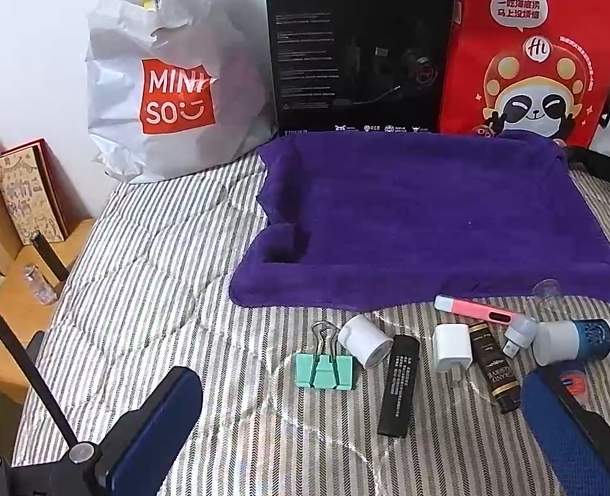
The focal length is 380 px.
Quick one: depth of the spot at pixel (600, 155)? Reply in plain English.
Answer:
Depth: 40.3 cm.
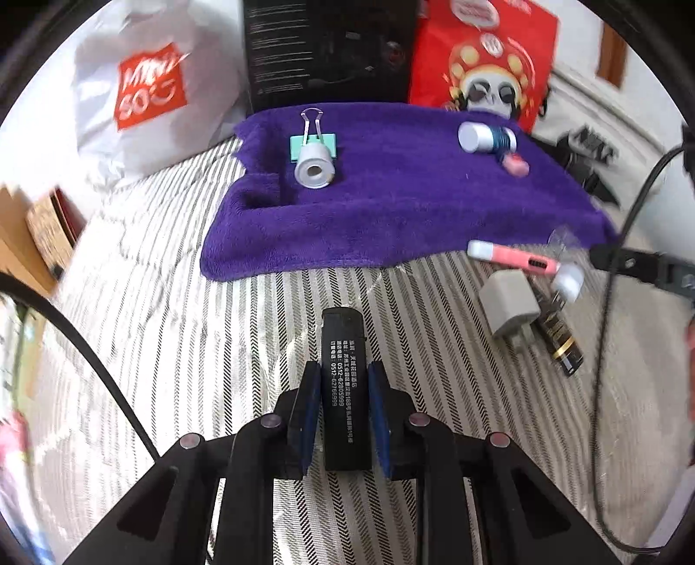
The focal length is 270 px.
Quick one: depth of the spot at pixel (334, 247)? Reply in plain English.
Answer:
Depth: 15.1 cm.
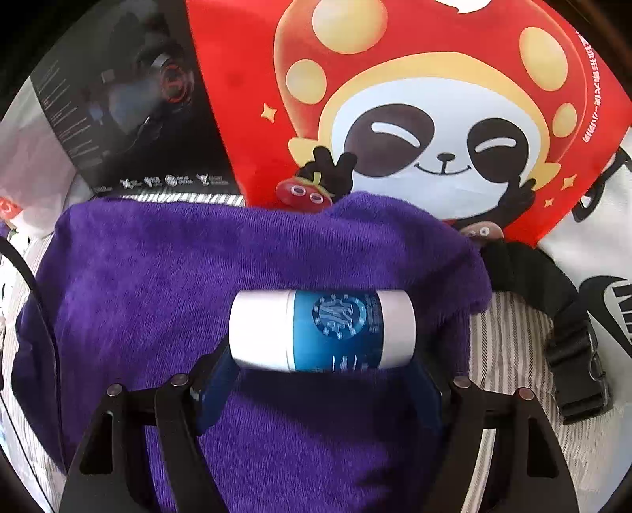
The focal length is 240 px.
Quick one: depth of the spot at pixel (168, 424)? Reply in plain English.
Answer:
Depth: 5.1 cm.
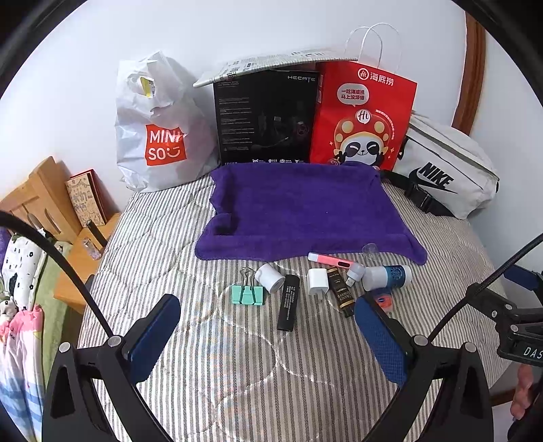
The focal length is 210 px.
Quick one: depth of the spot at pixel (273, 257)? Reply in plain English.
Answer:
Depth: 31.0 cm.
